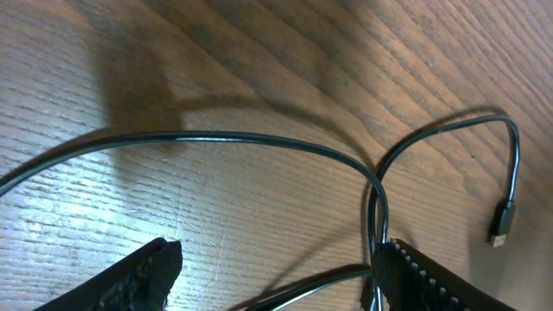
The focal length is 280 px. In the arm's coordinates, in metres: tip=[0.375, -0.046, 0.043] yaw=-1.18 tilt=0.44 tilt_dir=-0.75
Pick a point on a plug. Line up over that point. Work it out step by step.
Plug: pixel (504, 214)
Spot straight below the gripper: (235, 196)
Offset right in the image ≈ 0.224 m
Offset up in the image ≈ -0.049 m
Image right, in the arm's axes = (cos(yaw), sin(yaw)) = (cos(-1.18), sin(-1.18)) = (0.381, -0.925)
Image up, in the arm's axes = (-sin(yaw), cos(yaw)) = (0.925, 0.381)
Move = offset right * image right + offset up * image up = 0.224 * (0.381, -0.925) + (-0.049) * (0.925, 0.381) = (0.040, -0.226) m
New position = tip + move = (0.375, -0.046) + (0.040, -0.226) = (0.415, -0.272) m
Distance to move = sqrt(0.040^2 + (-0.226)^2) = 0.230 m
Lined up before the move (within 0.02 m)? 0.230 >= 0.02, so no
